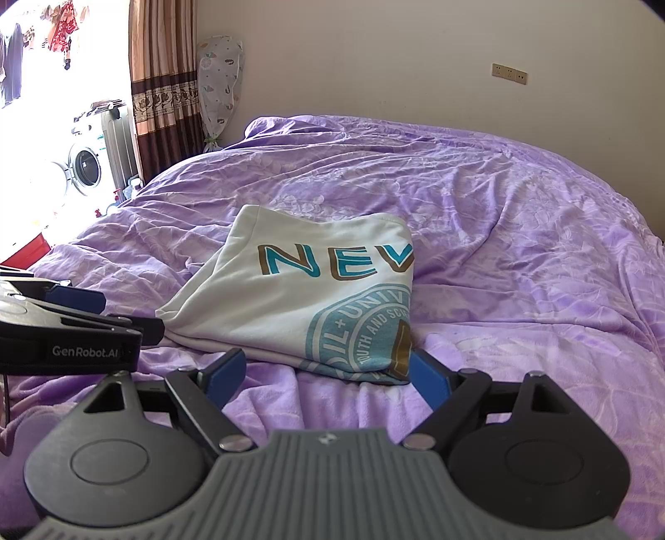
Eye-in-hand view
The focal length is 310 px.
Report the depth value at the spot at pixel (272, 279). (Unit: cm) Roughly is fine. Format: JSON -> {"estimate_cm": 33}
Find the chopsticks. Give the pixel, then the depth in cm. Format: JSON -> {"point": null, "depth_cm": null}
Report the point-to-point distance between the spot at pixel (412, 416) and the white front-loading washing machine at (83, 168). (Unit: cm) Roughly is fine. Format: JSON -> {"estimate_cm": 264}
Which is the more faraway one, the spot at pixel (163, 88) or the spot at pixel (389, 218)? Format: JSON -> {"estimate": "spot at pixel (163, 88)"}
